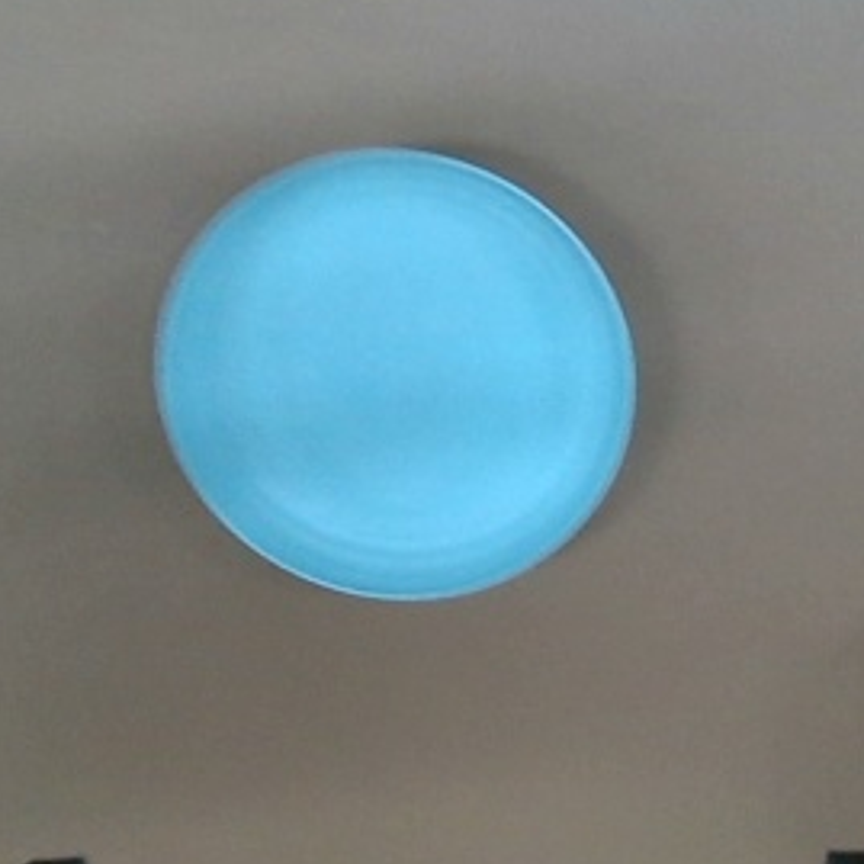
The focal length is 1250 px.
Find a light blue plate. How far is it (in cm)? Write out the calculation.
Location: (393, 351)
Edge pixels: (180, 266), (608, 480)
Apparent size = √((608 − 180)² + (480 − 266)²) = 479 px
Actual size ≈ 20.6 cm
Distance from the camera = focal length × actual size ÷ apparent size = 1250 × 20.6 ÷ 479 = 53.8 cm
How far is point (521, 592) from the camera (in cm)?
58.6
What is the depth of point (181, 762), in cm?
62.0
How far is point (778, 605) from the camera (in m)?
0.585
